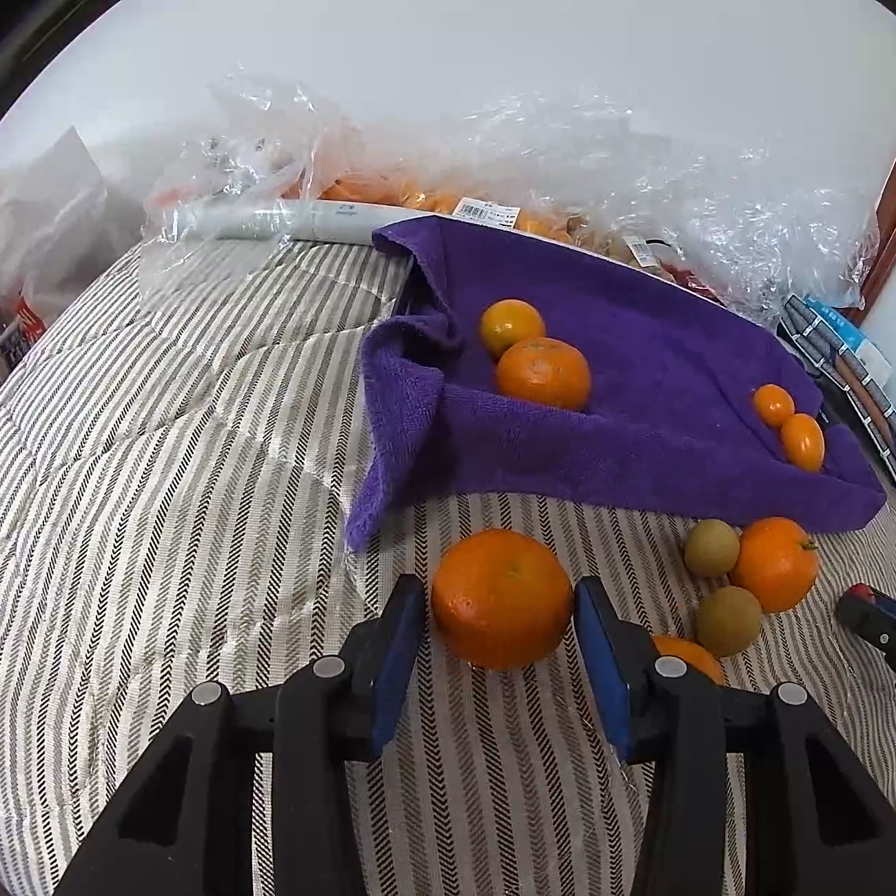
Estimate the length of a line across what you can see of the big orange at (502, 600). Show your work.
Real size ≈ 3.9 cm
Endpoints: (502, 528), (502, 670)
Size in the image = 670 - 528 = 142 px
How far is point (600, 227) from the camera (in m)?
0.35
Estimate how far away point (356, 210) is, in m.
0.26
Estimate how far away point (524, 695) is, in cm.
11.4
